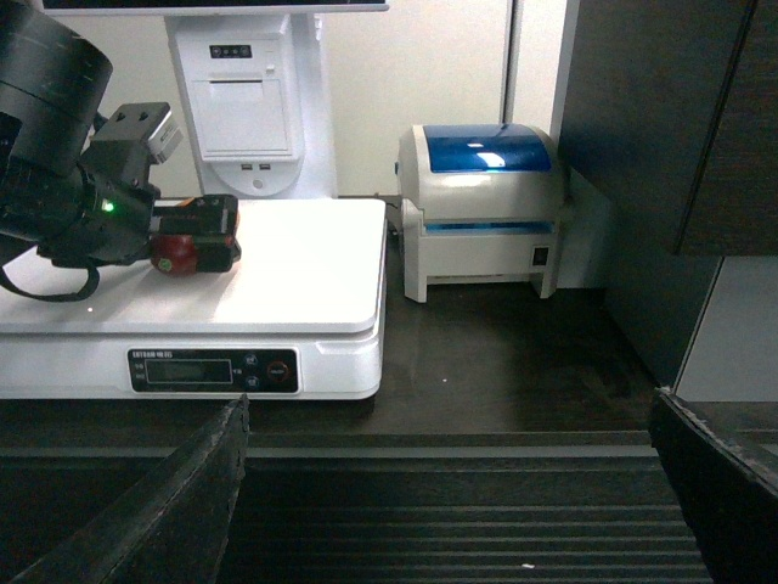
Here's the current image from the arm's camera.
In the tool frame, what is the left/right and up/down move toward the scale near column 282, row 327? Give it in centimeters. Left 9.8 cm / down 12.9 cm.
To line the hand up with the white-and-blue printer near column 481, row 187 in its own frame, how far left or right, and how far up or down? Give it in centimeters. Right 7.0 cm / down 7.7 cm.
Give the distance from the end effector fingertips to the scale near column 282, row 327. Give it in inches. 11.1 in.
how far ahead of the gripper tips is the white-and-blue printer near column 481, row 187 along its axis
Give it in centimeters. 41.2 cm.
